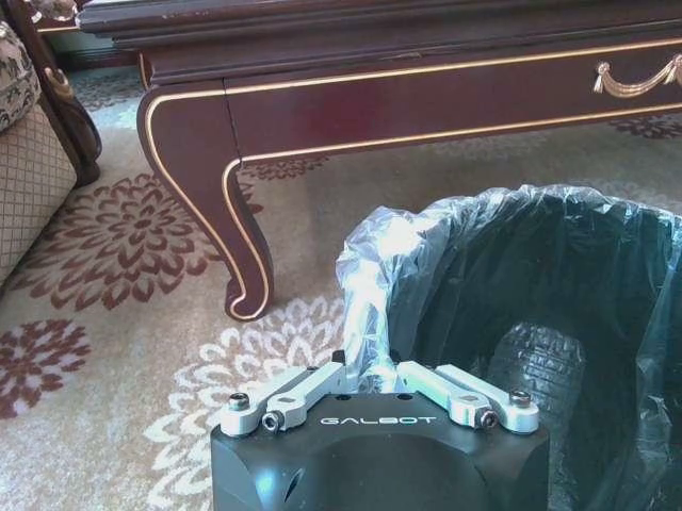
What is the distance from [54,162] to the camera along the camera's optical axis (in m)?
1.06

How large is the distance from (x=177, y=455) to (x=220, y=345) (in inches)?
7.77

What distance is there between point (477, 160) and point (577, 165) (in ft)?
0.87

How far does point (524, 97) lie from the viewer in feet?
1.92

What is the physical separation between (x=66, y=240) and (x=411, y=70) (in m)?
0.94

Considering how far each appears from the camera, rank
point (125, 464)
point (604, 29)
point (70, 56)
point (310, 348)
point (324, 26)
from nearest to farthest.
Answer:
point (324, 26) → point (604, 29) → point (125, 464) → point (310, 348) → point (70, 56)

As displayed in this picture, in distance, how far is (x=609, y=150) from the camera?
1209mm

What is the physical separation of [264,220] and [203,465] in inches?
23.62

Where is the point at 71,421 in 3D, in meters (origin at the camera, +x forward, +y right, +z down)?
(0.644, -0.421, 0.246)

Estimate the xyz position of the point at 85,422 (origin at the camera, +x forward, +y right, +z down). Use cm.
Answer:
(64.1, -39.8, 24.6)

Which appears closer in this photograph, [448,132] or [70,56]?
[448,132]

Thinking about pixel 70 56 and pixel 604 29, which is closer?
pixel 604 29

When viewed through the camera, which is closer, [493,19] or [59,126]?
[493,19]

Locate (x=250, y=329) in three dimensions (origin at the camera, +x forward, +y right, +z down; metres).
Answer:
(0.766, -0.169, 0.123)

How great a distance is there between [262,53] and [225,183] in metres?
0.19

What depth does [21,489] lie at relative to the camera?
569mm

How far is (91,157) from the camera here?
1.22 meters

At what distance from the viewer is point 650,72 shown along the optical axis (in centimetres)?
59.0

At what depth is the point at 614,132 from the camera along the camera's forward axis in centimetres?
130.1

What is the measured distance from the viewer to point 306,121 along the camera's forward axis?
562mm

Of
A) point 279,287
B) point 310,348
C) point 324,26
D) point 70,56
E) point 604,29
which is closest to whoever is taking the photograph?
point 324,26

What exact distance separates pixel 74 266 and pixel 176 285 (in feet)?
0.91

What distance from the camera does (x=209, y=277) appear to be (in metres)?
0.89
